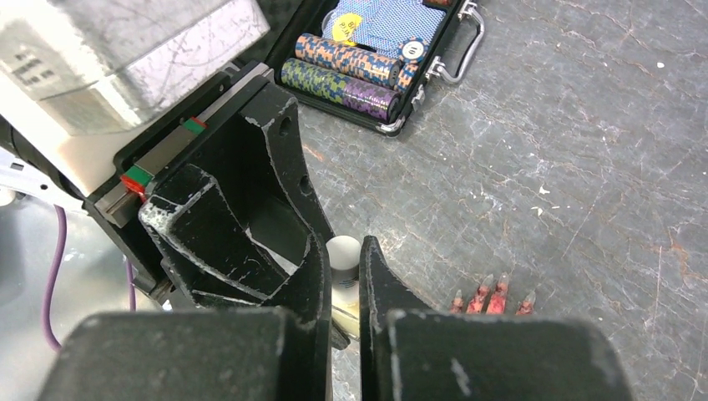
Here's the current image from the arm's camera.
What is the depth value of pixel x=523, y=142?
43.3cm
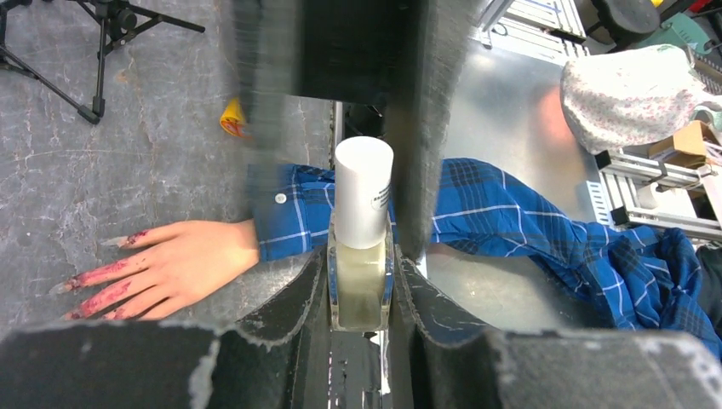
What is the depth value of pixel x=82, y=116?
41.2cm
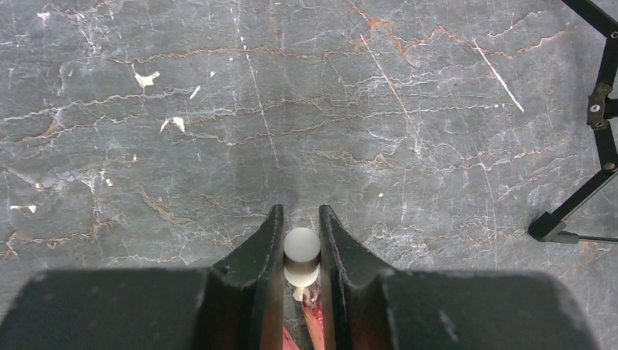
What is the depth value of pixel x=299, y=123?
17.7cm
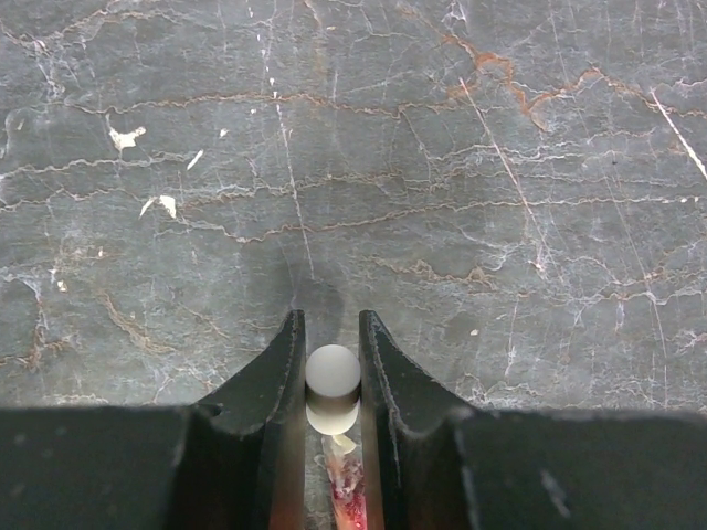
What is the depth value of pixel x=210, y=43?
15.8cm
